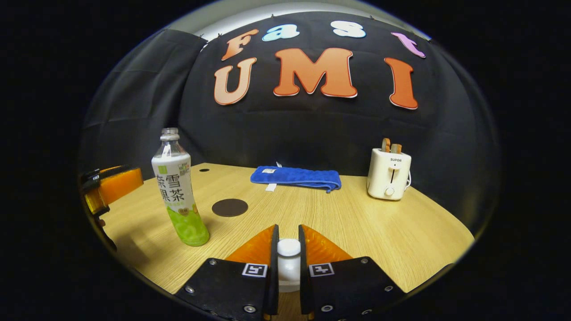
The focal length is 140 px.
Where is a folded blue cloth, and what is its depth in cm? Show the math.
Position in the image: (296, 177)
Opposite edges: (251, 174), (341, 182)
Apparent size = sqrt((341 - 251)**2 + (182 - 174)**2) = 90 px
Actual size ~ 34.4 cm
Distance from the camera = focal length * actual size / apparent size = 140 * 34.4 / 90 = 53.5 cm
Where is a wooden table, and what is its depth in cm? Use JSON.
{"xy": [357, 223], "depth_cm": 25.2}
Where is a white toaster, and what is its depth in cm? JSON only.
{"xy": [389, 174], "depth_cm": 32.6}
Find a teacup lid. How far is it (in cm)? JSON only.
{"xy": [288, 247], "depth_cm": 10.4}
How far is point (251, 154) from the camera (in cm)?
69.6
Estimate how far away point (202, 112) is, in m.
0.68
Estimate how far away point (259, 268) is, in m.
0.07
